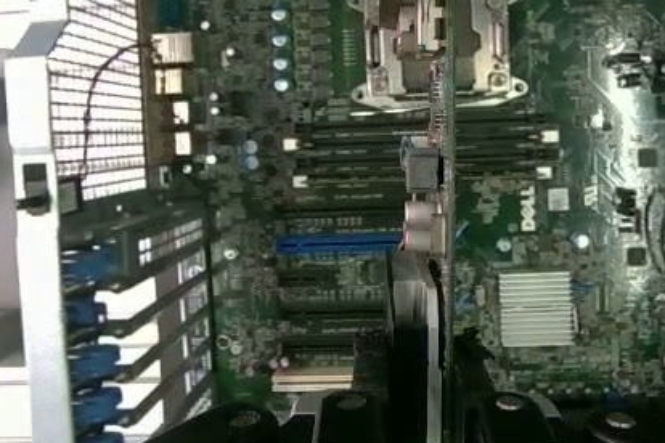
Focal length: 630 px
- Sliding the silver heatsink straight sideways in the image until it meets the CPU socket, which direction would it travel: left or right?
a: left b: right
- a
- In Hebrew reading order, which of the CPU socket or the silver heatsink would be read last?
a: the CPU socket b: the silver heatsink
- a
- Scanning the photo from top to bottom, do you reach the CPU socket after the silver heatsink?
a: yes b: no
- b
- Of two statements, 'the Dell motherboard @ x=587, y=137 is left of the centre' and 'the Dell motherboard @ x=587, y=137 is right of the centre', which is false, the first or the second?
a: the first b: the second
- a
